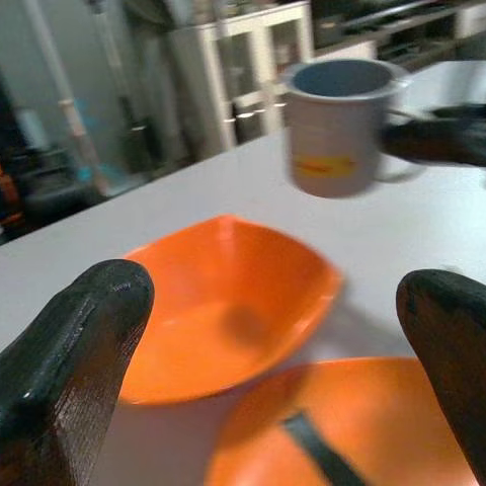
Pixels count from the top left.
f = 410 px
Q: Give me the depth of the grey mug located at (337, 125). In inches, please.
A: Roughly 10.4 inches from the viewpoint.
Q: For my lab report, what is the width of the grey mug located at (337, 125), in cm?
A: I'd say 6.6 centimetres.
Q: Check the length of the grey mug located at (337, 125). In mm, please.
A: It's about 103 millimetres long.
